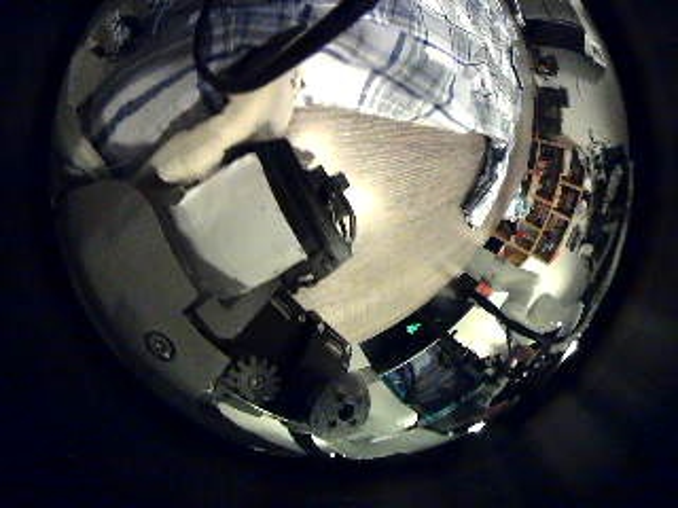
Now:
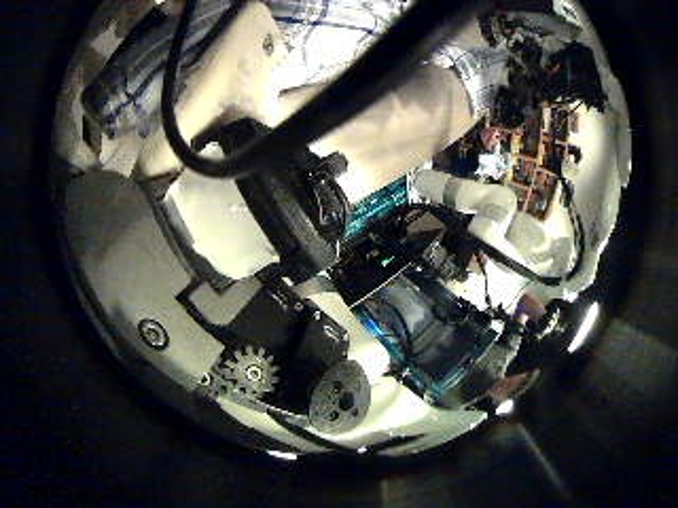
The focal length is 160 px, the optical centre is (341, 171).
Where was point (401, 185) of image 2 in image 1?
hidden
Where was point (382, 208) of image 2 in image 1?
hidden
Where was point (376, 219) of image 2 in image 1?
hidden
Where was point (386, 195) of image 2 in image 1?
hidden
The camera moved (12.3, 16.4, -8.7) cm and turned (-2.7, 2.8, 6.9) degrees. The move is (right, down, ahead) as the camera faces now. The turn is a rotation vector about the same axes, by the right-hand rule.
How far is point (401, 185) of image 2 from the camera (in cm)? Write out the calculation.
Same point in image 1: hidden, so can't triangulate
Estimated depth ≈ 50.0 cm
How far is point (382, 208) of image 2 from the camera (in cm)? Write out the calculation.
Same point in image 1: hidden, so can't triangulate
Estimated depth ≈ 48.7 cm
